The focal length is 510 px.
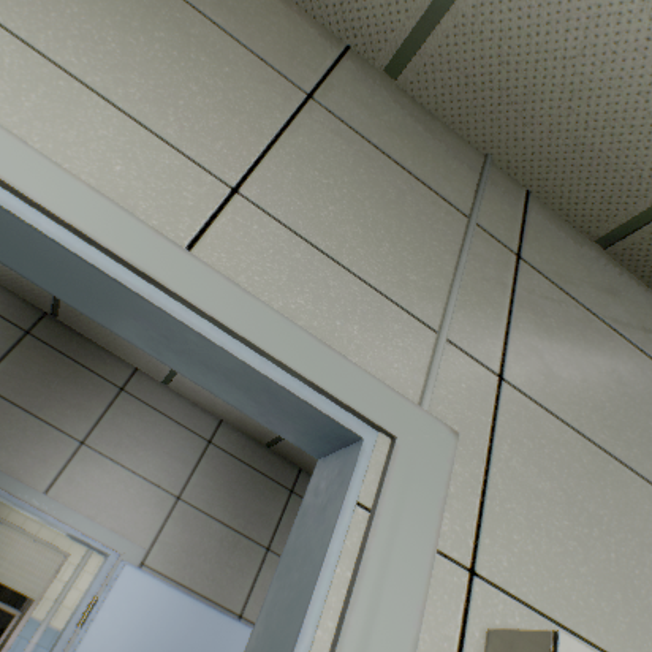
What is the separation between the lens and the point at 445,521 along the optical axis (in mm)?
1050

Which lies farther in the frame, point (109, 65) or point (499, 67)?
point (499, 67)

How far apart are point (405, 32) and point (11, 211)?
1.30 m

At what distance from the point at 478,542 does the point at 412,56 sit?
57.2 inches

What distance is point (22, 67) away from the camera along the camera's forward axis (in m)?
1.01

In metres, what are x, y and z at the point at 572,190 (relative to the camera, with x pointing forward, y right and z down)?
(1.79, 0.87, -0.48)

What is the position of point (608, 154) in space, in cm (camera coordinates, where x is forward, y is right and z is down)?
(165, 92, -57)

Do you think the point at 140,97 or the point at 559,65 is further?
the point at 559,65

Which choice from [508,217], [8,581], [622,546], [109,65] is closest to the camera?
[109,65]

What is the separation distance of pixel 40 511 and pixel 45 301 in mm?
1497

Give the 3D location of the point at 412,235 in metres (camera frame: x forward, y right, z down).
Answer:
(1.40, 0.24, -0.26)

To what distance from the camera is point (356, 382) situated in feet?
3.49

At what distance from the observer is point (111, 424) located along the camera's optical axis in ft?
12.6

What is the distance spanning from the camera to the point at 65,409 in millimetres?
3730

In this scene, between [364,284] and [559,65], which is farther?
[559,65]

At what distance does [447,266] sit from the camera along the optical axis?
1.41m

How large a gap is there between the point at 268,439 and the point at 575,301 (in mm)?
3051

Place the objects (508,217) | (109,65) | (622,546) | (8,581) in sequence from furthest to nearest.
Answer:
(8,581), (508,217), (622,546), (109,65)

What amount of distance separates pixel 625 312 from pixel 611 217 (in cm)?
34

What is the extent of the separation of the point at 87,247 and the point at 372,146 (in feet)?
2.95

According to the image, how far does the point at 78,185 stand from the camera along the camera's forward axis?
937 mm

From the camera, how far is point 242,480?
4.16m

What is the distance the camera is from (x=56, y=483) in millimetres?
3513
